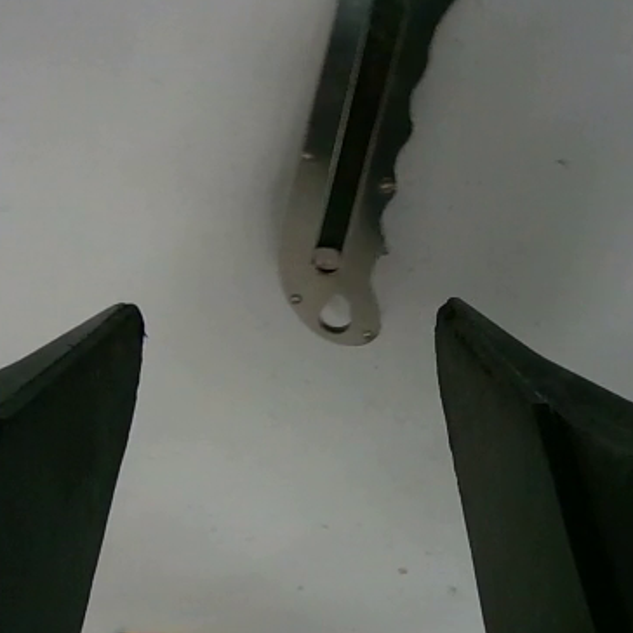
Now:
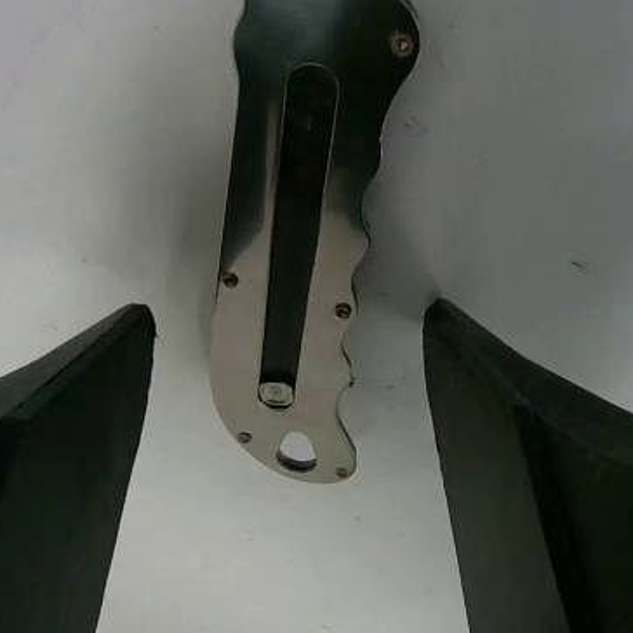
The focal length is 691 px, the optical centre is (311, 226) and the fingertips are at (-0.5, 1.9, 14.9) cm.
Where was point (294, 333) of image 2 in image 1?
[346, 208]
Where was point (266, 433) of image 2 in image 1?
[314, 296]
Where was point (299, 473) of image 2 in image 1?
[335, 335]
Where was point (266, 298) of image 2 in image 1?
[333, 176]
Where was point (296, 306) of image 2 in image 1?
[350, 185]
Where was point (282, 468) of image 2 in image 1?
[321, 330]
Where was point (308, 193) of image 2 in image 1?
[375, 88]
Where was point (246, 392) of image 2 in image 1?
[302, 256]
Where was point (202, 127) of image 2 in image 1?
[303, 36]
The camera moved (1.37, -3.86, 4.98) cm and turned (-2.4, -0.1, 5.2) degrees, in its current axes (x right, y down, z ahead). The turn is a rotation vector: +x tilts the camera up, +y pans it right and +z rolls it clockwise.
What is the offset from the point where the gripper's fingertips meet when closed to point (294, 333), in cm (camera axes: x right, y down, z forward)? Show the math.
In image 1: (346, 208)
Lens distortion: small
Without the rotation = (346, 208) rotated by (2.4, 0.1, -5.2) degrees = (344, 176)
Disparity in y = 176 - 333 = -157 px
Pixels from centre = 176 - 226 = -50 px
Depth = (focal length * move down - pixels from centre * move ahead) / disparity = (691 * (-3.86) - (-50) * 4.98) / (-157) = (-2667.26 - (-249)) / (-157) = -2418.26 / (-157) = 15.4 cm
Right of the camera = (x - centre x) * depth / focal length = (294 - 311) * 15.4 / 691 = -0.4 cm
Down from the camera = (y - centre y) * depth / focal length = (333 - 226) * 15.4 / 691 = 2.4 cm
Offset = (right, down, depth) - fingertips = (-0.4, 2.4, 15.4) - (-0.5, 1.9, 14.9) = (0.1, 0.5, 0.5) cm
Between the fingers? yes
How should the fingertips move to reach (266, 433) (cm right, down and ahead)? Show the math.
In image 1: (314, 296)
Lens distortion: small
Without the rotation = (314, 296) rotated by (2.4, 0.1, -5.2) degrees = (320, 266)
Disparity in y = 266 - 433 = -167 px
Pixels from centre = 266 - 226 = 40 px
Depth = (focal length * move down - pixels from centre * move ahead) / disparity = (691 * (-3.86) - 40 * 4.98) / (-167) = (-2667.26 - 199.2) / (-167) = -2866.46 / (-167) = 17.2 cm
Right of the camera = (x - centre x) * depth / focal length = (266 - 311) * 17.2 / 691 = -1.1 cm
Down from the camera = (y - centre y) * depth / focal length = (433 - 226) * 17.2 / 691 = 5.2 cm
Offset = (right, down, depth) - fingertips = (-1.1, 5.2, 17.2) - (-0.5, 1.9, 14.9) = (-0.6, 3.3, 2.3) cm
Between the fingers? no
